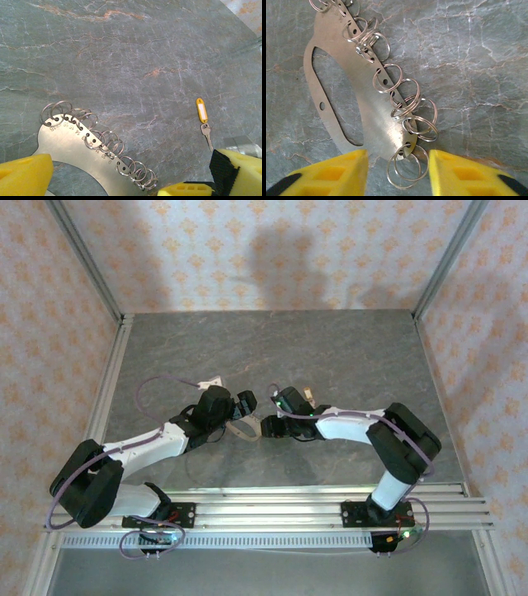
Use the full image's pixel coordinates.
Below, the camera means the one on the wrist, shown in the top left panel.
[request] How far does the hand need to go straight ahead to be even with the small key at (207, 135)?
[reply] 173 mm
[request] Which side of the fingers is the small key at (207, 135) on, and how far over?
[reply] right: 144 mm
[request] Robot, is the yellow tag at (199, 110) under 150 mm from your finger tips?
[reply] no
